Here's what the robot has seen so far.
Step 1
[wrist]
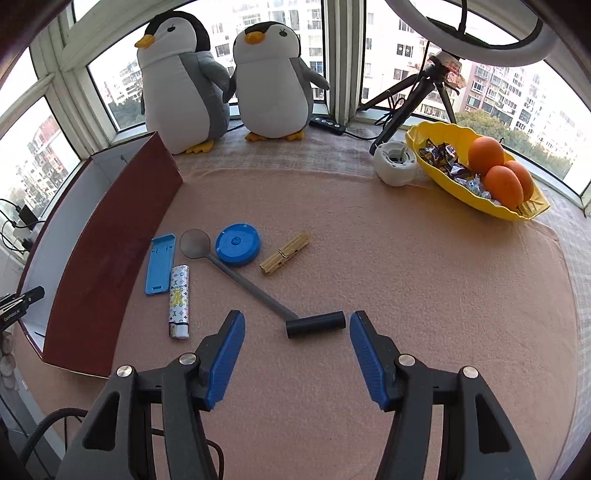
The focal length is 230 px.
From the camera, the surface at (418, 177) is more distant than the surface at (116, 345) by 10cm.
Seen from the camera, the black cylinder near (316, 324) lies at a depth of 19cm.
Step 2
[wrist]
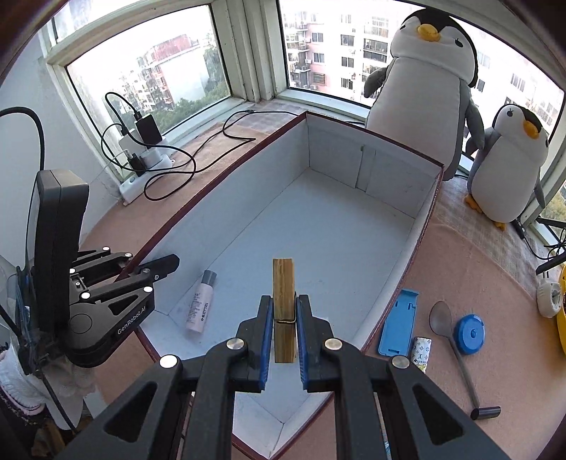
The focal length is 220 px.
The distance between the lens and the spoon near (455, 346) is 17cm.
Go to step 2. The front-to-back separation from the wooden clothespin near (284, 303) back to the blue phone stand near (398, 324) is 9cm.
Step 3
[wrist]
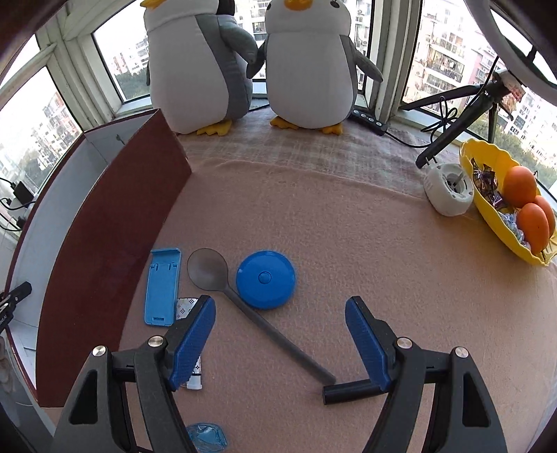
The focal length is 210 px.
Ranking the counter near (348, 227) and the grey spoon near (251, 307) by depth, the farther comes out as the counter.
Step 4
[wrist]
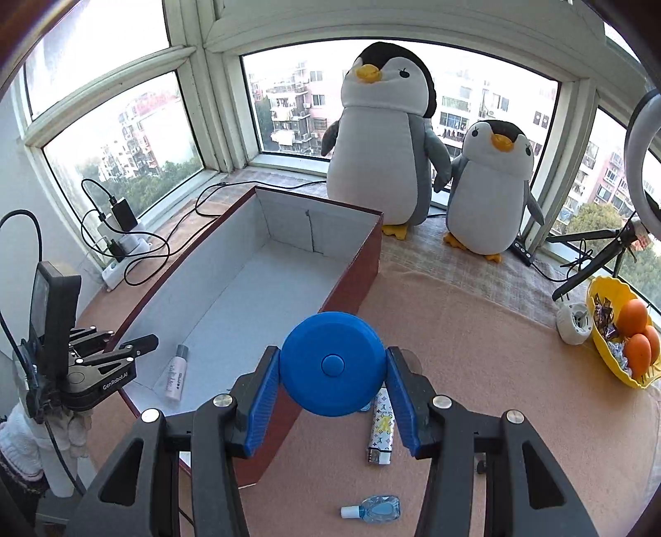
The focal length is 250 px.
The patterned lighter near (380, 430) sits 22cm from the camera.
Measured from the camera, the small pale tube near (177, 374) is 26cm away.
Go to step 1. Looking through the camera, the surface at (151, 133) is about 24cm away.
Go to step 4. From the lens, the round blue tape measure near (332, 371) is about 11cm away.
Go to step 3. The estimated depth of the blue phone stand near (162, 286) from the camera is 19cm.
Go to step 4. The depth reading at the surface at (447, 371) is 26cm.
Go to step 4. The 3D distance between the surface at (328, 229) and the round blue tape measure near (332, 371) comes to 26cm.
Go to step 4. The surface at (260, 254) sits 39cm from the camera.
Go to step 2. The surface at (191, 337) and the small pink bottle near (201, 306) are 4cm apart.
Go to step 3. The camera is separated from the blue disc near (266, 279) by 17cm.
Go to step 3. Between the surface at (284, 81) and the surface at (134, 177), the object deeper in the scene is the surface at (284, 81).
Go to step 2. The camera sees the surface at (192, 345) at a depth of 21cm.
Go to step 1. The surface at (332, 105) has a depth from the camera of 36cm.
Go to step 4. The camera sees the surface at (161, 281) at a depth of 24cm.
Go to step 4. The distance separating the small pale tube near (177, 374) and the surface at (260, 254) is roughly 22cm.
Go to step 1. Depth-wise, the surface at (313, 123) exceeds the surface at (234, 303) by 16cm.
